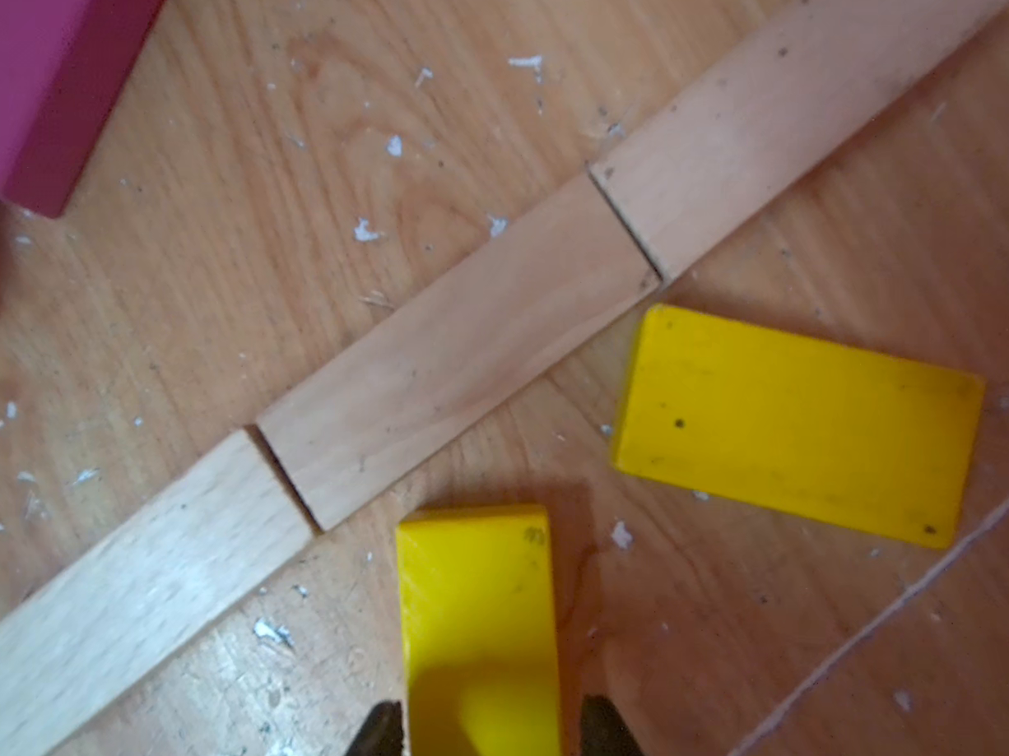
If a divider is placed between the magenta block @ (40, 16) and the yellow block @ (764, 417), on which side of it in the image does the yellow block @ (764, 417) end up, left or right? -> right
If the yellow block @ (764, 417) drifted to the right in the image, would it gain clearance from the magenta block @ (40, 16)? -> yes
